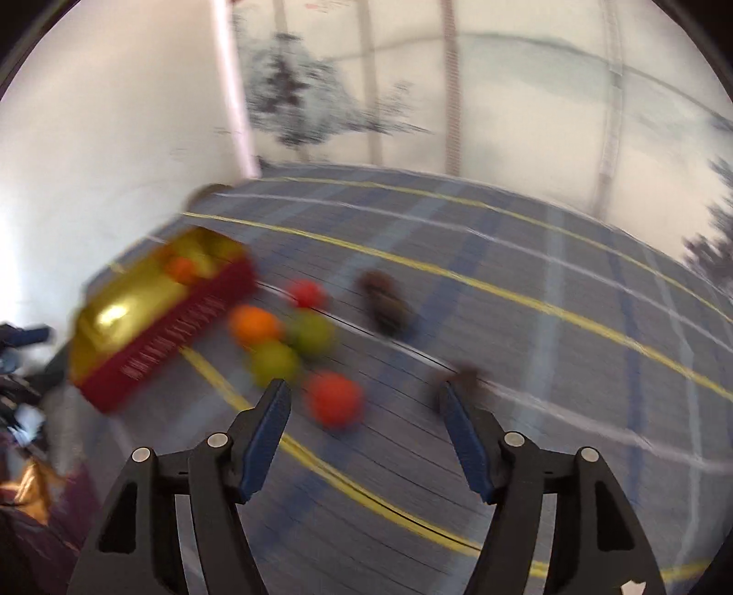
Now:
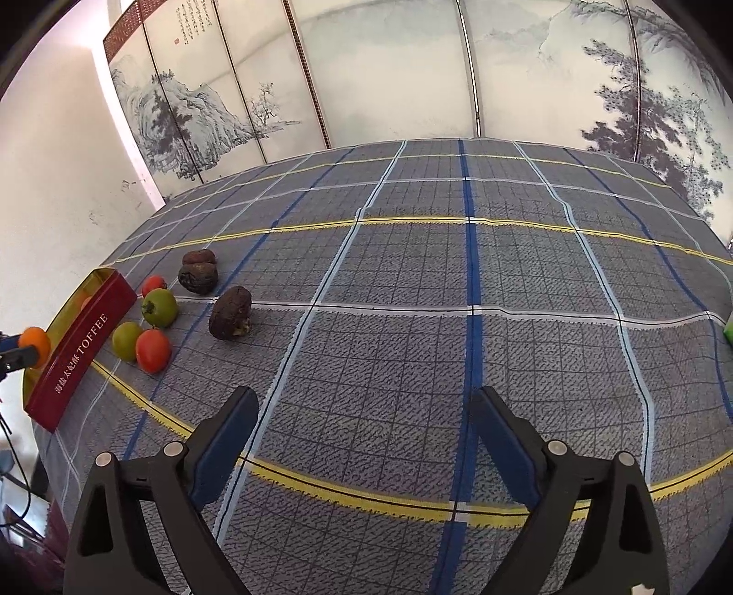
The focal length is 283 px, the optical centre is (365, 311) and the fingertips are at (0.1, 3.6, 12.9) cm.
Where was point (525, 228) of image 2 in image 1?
[666, 366]
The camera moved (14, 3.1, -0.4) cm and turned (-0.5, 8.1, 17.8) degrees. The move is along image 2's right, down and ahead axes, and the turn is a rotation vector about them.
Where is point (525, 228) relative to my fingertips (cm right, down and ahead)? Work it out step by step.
Match in image 1: (666, 366)
Lens distortion: too large to triangulate
Depth ≈ 20.6 cm
Right of the camera ≈ 13.7 cm
Down from the camera ≈ -7.1 cm
Offset = (right, down, depth) - fingertips = (13.7, -7.1, 20.6) - (0.1, 3.6, 12.9) = (13.6, -10.7, 7.7) cm
Is that point where the fingertips would close? no
